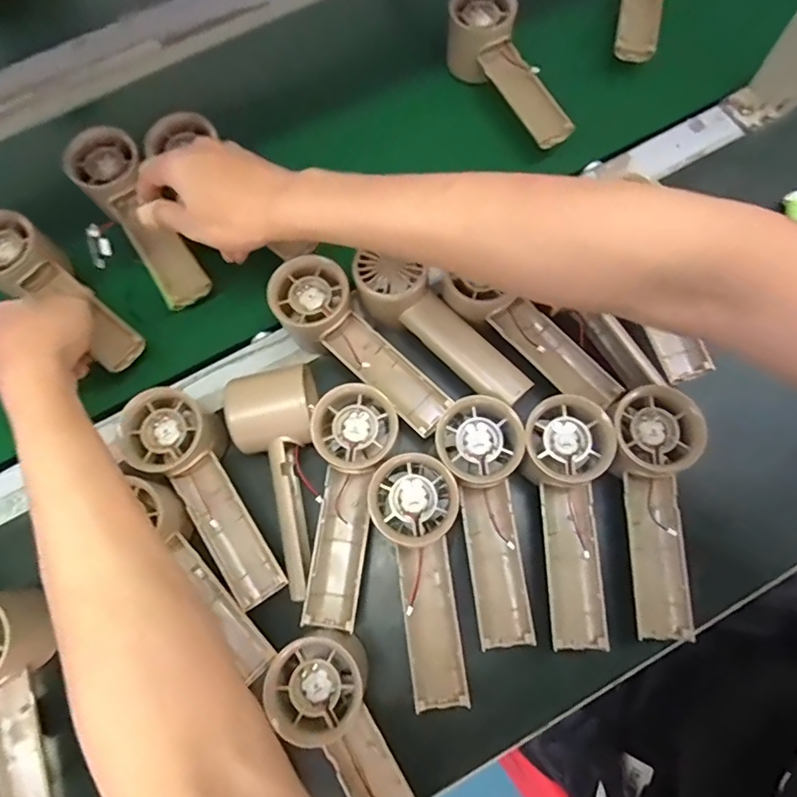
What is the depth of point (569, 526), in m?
0.322
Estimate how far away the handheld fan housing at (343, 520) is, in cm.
33.6
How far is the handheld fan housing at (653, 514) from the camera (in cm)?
33.6
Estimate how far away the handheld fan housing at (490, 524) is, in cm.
33.9
